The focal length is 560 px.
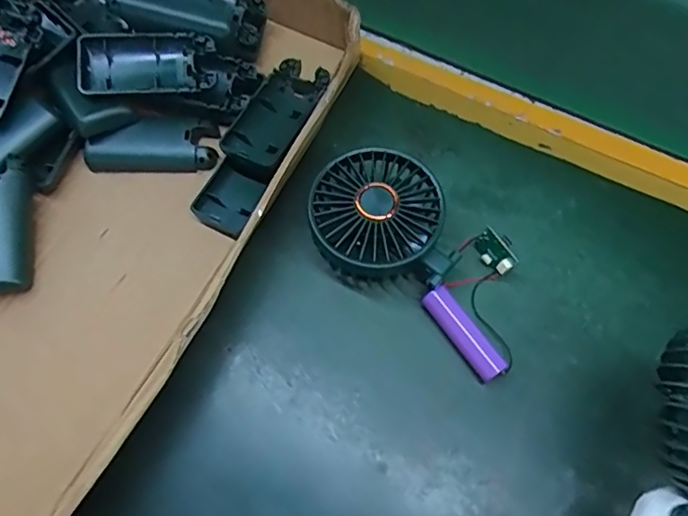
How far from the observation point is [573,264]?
39.1cm

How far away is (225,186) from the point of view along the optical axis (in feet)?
1.318

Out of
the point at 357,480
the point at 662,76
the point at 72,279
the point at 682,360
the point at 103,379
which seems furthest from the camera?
the point at 662,76

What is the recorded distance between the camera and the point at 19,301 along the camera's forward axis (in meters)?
0.374

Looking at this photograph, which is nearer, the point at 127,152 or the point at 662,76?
the point at 127,152

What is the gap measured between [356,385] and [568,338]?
0.145 m

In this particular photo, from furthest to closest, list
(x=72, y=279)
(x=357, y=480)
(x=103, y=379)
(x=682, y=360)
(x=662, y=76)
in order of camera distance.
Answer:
(x=662, y=76)
(x=103, y=379)
(x=72, y=279)
(x=357, y=480)
(x=682, y=360)

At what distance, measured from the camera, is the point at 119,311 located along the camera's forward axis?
0.405 metres

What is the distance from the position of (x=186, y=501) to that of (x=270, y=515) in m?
0.051

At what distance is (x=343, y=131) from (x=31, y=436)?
0.327m

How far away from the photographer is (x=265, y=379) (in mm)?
362

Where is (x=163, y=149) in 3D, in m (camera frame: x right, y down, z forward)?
(-0.131, -0.079, 0.409)

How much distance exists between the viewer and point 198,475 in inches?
13.45

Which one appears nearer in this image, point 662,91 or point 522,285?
point 522,285

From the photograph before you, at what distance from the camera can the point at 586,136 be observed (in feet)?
1.449

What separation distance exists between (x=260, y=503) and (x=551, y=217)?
0.898ft

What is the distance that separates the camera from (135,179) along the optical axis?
1.342 ft

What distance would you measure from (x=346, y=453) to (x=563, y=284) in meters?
0.185

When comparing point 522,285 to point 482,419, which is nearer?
point 482,419

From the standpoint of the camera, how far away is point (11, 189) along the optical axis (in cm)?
37.9

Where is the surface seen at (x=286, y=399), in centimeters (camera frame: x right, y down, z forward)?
(-3.6, 8.9, 35.4)

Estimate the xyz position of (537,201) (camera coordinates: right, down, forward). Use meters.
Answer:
(0.141, -0.041, 0.411)

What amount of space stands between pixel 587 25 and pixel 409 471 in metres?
0.638
